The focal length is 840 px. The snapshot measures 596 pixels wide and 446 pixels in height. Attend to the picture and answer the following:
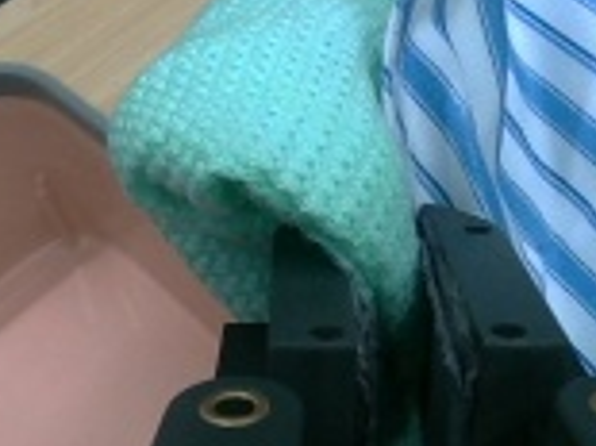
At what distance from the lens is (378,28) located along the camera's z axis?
0.12 meters

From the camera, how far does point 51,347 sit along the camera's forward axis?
317 millimetres

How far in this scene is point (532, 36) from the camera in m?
0.12

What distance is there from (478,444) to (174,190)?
45 millimetres

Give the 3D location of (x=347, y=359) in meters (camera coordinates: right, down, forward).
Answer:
(0.005, 0.013, 0.078)

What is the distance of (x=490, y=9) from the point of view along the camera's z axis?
0.12m

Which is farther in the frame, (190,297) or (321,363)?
(190,297)

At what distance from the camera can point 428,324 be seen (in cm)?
9.8

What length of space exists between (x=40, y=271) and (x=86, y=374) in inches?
2.08

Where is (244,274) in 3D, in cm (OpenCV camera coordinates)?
(-0.7, 0.7, 10.8)

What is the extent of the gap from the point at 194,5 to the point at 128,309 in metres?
0.18

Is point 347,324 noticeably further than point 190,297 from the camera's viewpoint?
No

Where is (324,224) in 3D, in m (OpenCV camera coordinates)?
(0.003, 0.000, 0.092)

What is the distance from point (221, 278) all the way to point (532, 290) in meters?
0.04

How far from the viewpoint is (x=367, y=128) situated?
0.327 ft

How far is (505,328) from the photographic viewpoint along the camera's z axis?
0.08m

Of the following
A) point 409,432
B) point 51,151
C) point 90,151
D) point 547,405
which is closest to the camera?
point 547,405

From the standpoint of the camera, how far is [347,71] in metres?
0.10

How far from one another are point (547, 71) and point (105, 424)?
0.22m

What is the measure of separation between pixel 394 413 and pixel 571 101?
0.167 ft

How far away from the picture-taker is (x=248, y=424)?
0.07 m

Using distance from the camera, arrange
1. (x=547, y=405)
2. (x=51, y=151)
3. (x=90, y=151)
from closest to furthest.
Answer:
(x=547, y=405), (x=90, y=151), (x=51, y=151)
